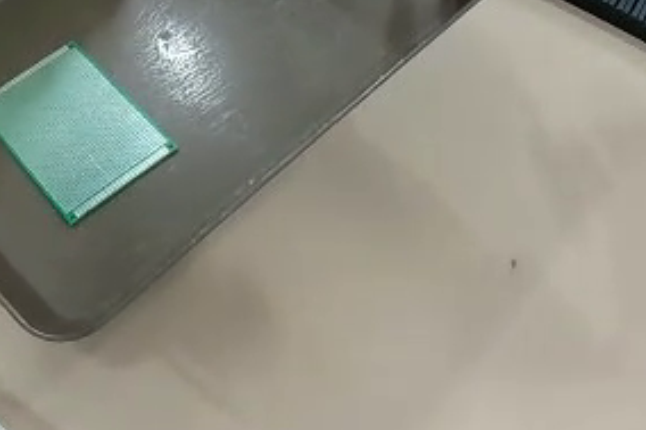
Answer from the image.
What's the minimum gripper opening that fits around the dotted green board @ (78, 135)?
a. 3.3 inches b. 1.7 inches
a. 3.3 inches
